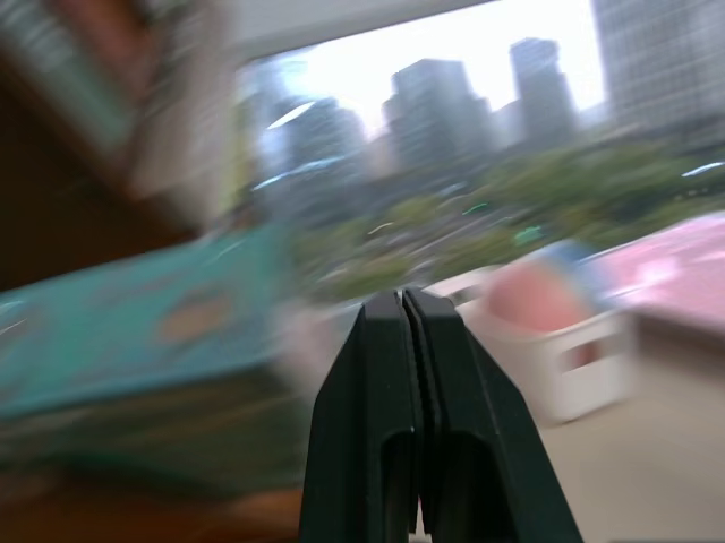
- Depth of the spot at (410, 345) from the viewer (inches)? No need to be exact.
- 3 inches
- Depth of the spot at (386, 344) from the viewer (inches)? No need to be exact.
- 3 inches
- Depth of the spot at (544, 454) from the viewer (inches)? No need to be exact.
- 2 inches
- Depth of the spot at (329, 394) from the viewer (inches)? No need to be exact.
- 3 inches
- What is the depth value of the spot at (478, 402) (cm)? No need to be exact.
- 6 centimetres
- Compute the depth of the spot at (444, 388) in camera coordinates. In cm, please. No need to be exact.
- 6 centimetres
